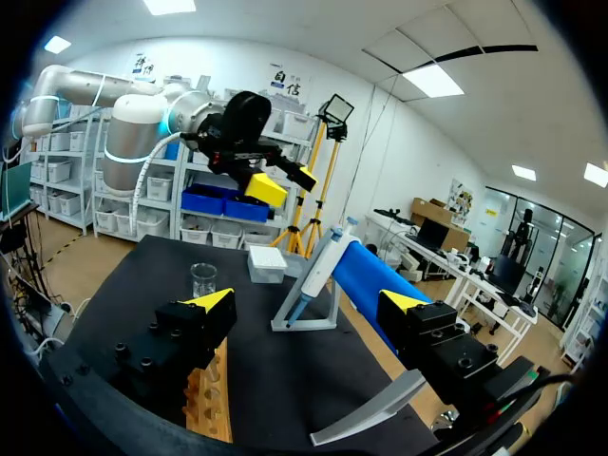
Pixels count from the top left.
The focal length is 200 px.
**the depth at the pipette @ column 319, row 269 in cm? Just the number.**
31

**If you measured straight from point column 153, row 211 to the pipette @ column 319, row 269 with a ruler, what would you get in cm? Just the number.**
229

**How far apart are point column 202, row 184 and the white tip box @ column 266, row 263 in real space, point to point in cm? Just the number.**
192

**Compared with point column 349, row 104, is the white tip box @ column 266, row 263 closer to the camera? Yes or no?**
Yes.

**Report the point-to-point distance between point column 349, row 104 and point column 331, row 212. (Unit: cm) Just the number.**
145

